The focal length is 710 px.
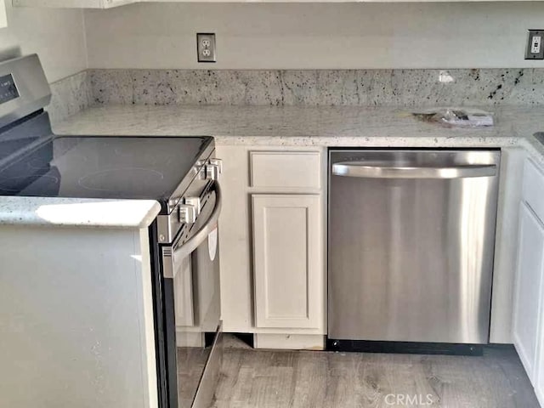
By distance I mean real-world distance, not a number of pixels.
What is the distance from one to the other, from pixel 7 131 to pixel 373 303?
134 centimetres

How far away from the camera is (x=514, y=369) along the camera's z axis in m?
2.53

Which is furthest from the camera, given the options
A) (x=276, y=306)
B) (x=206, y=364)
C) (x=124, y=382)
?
(x=276, y=306)

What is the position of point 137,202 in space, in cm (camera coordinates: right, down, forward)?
(-30, 0, 159)

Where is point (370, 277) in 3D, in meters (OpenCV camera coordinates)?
(0.34, 0.26, 2.49)

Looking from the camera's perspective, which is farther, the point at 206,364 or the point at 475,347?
the point at 475,347

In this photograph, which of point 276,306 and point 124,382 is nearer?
point 124,382

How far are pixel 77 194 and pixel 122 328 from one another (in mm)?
328

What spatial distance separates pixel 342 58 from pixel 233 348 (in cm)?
121

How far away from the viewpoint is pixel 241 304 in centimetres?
257

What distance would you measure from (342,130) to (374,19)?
599 millimetres

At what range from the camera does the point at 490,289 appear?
2.47 meters

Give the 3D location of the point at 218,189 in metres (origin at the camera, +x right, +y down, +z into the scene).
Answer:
(-0.16, -0.05, 2.17)

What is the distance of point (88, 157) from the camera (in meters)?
2.03

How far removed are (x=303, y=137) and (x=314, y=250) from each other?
0.40 metres

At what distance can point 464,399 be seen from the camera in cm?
235

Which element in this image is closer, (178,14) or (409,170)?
(409,170)

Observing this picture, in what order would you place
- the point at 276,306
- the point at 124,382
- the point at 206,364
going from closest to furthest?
the point at 124,382 < the point at 206,364 < the point at 276,306

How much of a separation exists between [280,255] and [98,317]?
0.96 m

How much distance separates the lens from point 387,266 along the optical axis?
97.1 inches

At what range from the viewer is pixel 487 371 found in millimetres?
2516

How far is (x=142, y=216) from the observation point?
1.53 meters

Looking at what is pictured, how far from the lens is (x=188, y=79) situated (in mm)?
2885
